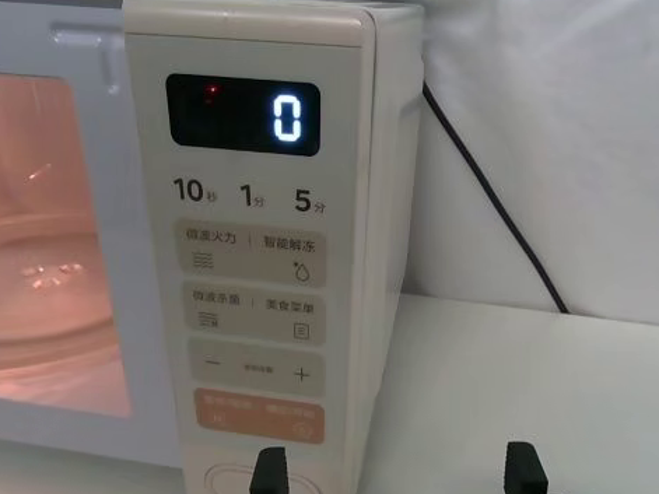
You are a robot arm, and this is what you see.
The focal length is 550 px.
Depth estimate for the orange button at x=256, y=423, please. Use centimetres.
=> 24.4 centimetres or so.
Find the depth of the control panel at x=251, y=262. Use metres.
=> Looks like 0.209 metres.
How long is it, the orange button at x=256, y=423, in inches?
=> That's around 2.3 inches.
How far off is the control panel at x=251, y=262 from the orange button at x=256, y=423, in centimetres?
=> That's roughly 7.9 centimetres.
